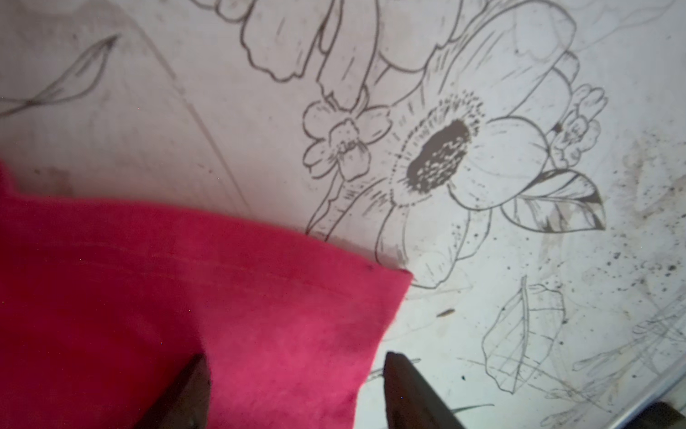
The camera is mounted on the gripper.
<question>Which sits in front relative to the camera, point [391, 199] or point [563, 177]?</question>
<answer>point [391, 199]</answer>
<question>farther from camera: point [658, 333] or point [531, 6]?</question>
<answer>point [658, 333]</answer>
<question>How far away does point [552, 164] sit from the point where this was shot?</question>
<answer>11.4 cm</answer>
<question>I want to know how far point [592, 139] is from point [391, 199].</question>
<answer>7.4 cm</answer>
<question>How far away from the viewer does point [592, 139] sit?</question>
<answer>11.6 cm</answer>
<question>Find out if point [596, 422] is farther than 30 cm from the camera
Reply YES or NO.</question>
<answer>NO</answer>
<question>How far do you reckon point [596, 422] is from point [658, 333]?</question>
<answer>5.6 cm</answer>
